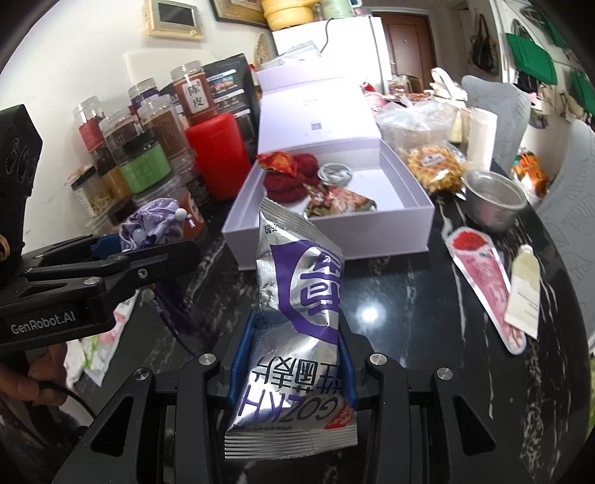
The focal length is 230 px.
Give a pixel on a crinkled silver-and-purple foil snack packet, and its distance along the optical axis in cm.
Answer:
(297, 309), 9.5 cm

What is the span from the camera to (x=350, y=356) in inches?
2.98

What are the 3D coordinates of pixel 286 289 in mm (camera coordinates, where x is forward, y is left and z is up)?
(103, 3, -16)

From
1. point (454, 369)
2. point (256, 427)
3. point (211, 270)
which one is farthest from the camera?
point (211, 270)

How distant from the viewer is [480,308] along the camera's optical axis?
16.0cm

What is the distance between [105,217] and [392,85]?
0.936m

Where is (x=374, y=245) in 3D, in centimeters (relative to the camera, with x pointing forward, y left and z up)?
(22.8, -8.5, 0.9)

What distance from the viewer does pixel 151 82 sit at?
0.272 meters

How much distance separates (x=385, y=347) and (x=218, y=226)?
11.72 inches

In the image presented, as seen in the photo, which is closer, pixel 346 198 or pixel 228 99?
pixel 346 198

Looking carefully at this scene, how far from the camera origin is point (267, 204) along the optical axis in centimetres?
12.2

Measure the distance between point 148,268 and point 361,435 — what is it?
0.565ft

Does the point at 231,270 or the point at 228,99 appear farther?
the point at 228,99

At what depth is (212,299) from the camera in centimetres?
24.8

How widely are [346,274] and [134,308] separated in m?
0.287

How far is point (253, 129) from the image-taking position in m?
0.433

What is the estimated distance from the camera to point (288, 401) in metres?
0.068

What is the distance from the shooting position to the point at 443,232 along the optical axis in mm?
237
